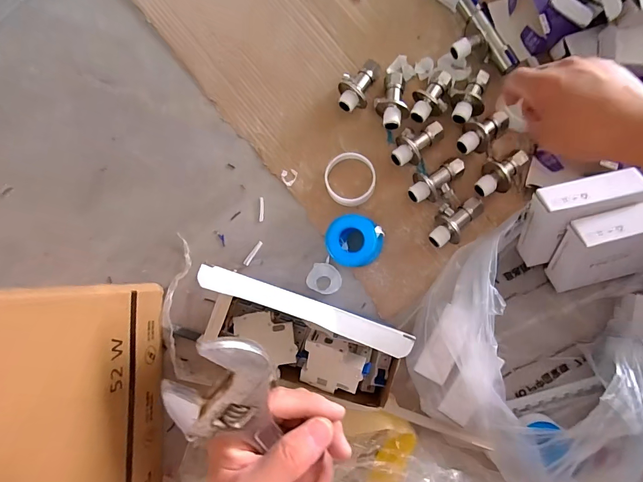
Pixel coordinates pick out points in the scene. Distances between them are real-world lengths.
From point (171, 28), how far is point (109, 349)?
1.439 feet

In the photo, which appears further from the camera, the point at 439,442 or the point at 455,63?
the point at 455,63

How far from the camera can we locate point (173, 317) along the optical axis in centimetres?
50.2

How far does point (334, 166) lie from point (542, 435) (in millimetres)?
402

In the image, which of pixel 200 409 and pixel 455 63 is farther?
pixel 455 63

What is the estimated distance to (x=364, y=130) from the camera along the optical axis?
0.51m

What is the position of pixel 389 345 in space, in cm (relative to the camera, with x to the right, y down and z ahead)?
(6.4, 9.6, 33.9)

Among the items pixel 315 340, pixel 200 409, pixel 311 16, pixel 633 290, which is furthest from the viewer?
pixel 311 16

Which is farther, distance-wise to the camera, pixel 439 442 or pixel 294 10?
pixel 294 10

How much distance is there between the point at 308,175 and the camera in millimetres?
515

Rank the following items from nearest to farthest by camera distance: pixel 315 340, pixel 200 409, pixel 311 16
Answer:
1. pixel 200 409
2. pixel 315 340
3. pixel 311 16

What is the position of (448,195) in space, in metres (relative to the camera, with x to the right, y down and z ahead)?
(0.168, -0.059, 0.478)

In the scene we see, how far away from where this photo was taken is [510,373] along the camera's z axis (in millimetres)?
460

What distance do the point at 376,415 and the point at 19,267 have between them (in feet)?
1.62

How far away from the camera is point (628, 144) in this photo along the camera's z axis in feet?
0.93

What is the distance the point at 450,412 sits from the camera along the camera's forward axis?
0.41m

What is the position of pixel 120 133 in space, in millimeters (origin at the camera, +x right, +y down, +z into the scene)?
(-273, -148, 539)

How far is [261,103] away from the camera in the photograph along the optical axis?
524 mm

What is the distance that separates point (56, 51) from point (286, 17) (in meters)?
0.32

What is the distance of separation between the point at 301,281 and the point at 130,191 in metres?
0.26

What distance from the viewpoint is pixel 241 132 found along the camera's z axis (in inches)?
20.52

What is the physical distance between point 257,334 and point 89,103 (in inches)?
15.84

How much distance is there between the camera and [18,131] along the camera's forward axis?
0.53m
